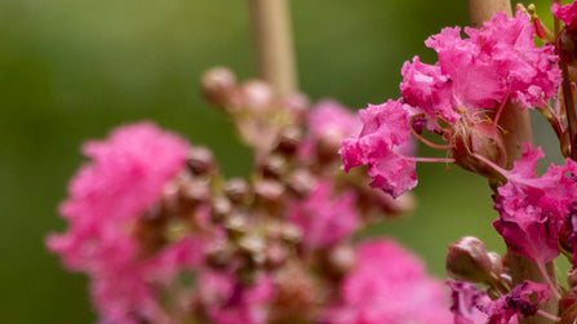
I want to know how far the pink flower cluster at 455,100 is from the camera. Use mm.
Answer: 321 millimeters.
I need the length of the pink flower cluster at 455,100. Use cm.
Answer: 4.7 centimeters.
